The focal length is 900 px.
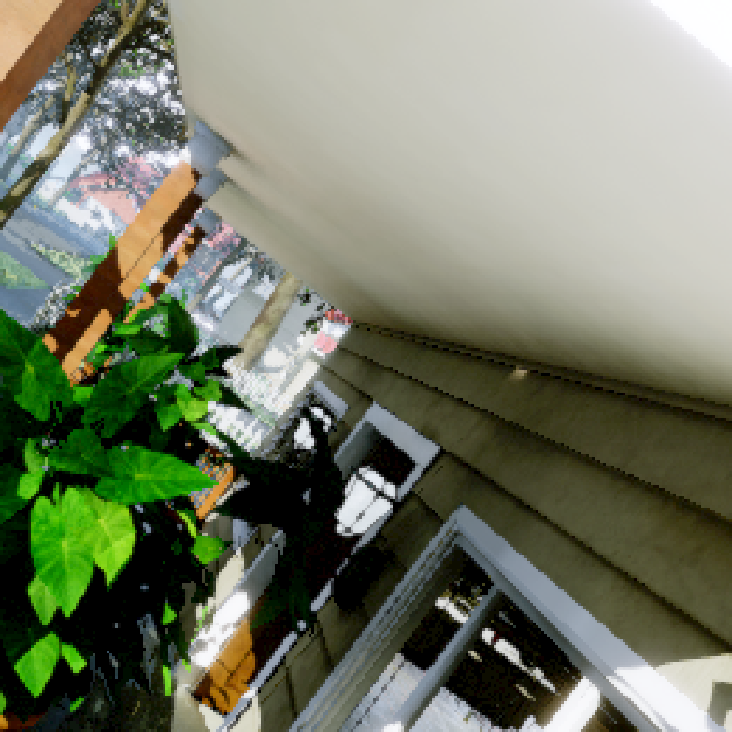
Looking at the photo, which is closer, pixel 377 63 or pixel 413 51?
pixel 413 51

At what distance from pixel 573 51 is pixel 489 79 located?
30 cm

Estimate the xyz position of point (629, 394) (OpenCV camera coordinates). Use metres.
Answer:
(0.87, 0.09, 3.14)

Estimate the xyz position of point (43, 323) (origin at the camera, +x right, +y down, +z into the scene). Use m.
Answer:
(-6.23, -0.82, 16.64)

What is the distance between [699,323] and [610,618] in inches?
32.5

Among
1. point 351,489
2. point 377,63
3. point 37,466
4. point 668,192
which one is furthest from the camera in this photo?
point 351,489

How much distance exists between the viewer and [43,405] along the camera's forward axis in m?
2.75

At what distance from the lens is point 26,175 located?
1900 centimetres

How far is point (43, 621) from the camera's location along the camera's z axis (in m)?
2.93

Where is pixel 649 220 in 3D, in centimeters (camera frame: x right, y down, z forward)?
(53, -28, 176)

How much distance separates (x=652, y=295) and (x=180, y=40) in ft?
5.78

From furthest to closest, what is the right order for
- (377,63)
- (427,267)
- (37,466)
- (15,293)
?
(15,293) > (427,267) > (37,466) > (377,63)

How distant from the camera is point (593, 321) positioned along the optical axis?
2.73 meters

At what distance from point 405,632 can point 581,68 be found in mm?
2691

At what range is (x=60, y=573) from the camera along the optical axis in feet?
8.59

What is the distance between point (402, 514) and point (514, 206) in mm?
2320

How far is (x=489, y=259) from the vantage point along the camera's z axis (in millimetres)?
2882

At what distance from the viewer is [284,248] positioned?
704 centimetres

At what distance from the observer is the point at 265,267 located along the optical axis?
5500 cm

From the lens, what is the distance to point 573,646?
2.52m

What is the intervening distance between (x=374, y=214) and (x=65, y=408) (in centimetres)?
136

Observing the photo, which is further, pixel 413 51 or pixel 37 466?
pixel 37 466

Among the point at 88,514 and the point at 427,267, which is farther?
the point at 427,267
